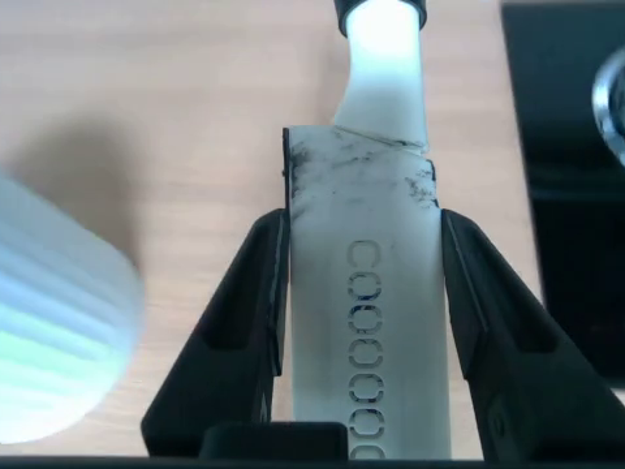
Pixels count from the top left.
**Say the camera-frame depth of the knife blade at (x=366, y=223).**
Maybe 5 in.

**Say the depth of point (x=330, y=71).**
Maybe 19 in.

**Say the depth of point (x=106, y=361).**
Maybe 13 in.

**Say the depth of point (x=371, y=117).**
Maybe 6 in.

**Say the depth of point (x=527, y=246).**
Maybe 14 in.

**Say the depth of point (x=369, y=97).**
Maybe 6 in.

